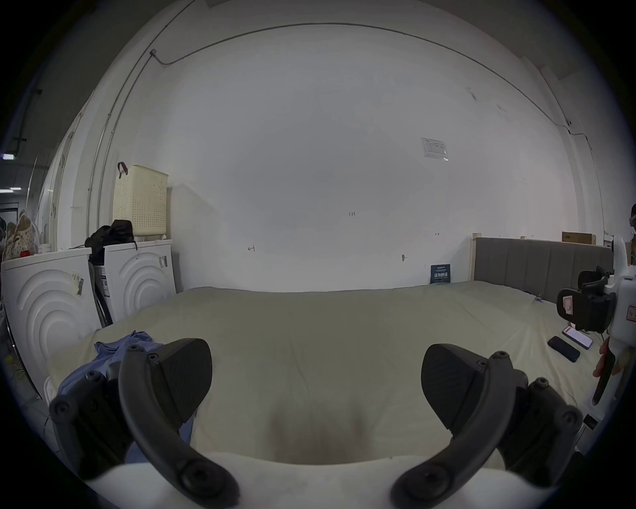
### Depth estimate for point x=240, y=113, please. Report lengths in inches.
approximately 40.8 in

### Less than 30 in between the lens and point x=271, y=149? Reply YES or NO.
NO

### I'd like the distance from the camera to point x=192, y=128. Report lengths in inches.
approximately 41.2 in

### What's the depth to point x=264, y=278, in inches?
approximately 45.6 in

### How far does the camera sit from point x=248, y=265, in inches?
approximately 45.4 in

